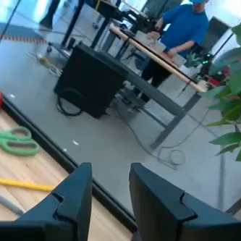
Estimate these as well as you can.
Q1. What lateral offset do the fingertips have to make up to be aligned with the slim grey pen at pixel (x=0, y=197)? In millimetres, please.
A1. Laterally, the slim grey pen at pixel (x=0, y=197) lies away from the gripper tips by 150 millimetres to the left.

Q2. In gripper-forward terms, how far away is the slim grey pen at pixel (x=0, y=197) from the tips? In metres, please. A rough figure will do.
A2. Along the gripper's pointing direction, the slim grey pen at pixel (x=0, y=197) lies ahead of the fingertips by 0.21 metres.

